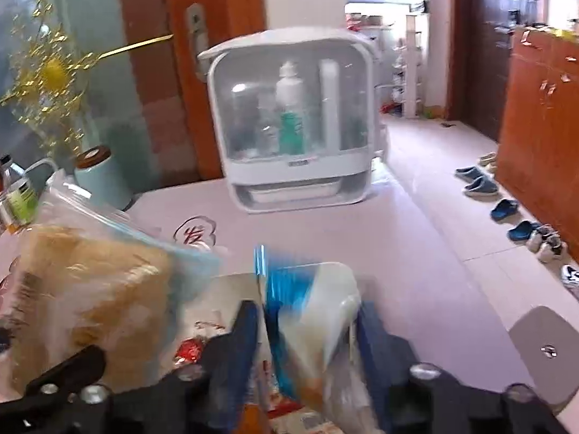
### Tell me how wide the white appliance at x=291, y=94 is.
24.4 cm

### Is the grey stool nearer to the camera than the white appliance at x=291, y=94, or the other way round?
the white appliance

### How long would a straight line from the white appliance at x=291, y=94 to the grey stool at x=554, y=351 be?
79.9 cm

